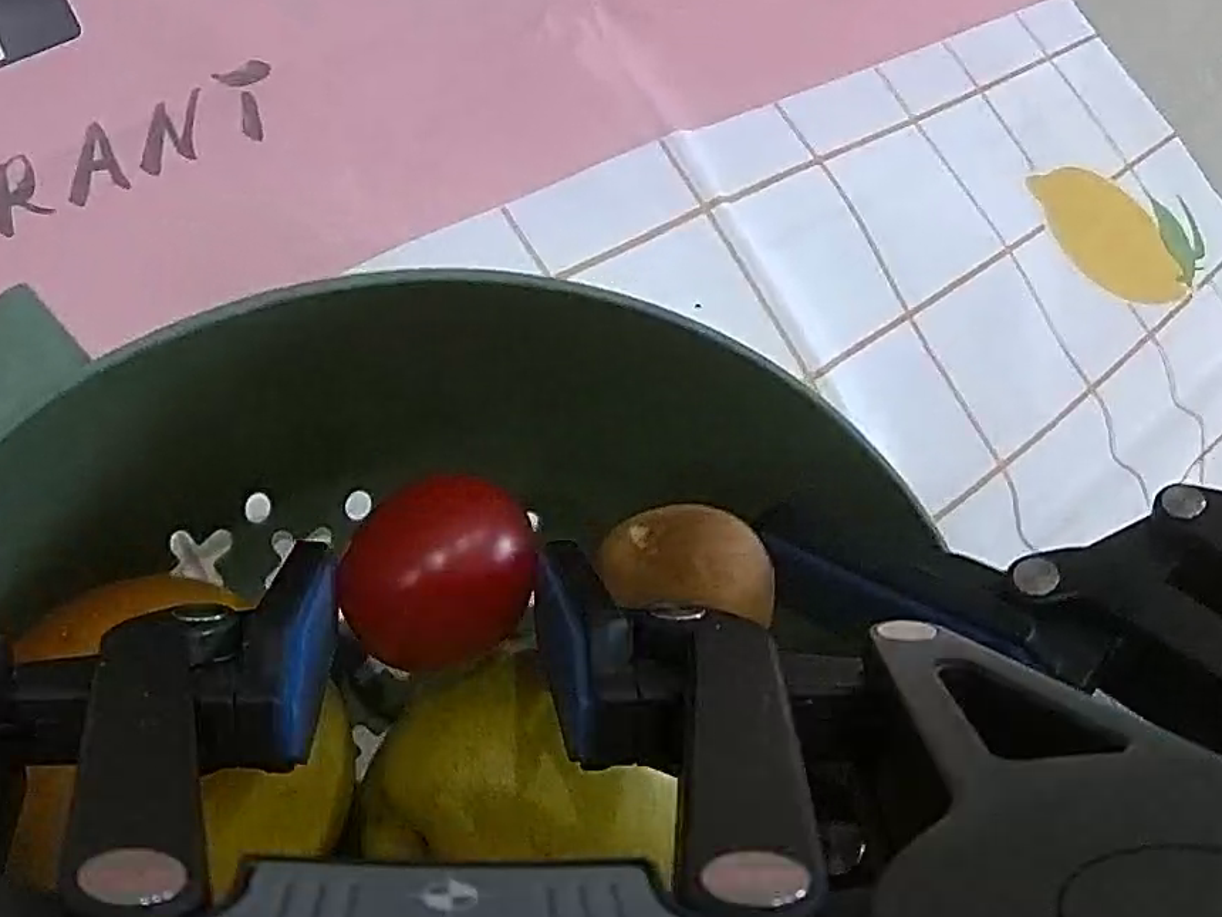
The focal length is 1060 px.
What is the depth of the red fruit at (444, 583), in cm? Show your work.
True span ≈ 2.5 cm
Edge pixels: (398, 491), (479, 653)
Span in the image = √((479 - 398)² + (653 - 491)²) = 181 px
Distance from the camera = focal length · true span / span in the image = 1060 · 2.5 / 181 = 14.6 cm
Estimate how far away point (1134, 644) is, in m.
0.12
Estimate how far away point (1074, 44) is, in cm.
34.6
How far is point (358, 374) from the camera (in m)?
0.16
